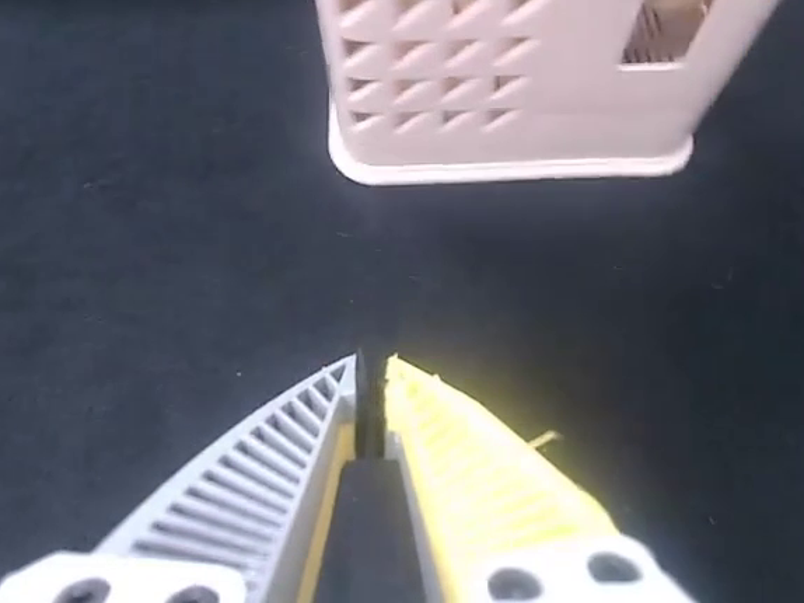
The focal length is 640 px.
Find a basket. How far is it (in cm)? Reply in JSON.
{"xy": [497, 72], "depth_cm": 20.8}
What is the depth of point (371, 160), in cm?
24.8
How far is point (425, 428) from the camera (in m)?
0.105
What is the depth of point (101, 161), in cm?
25.3
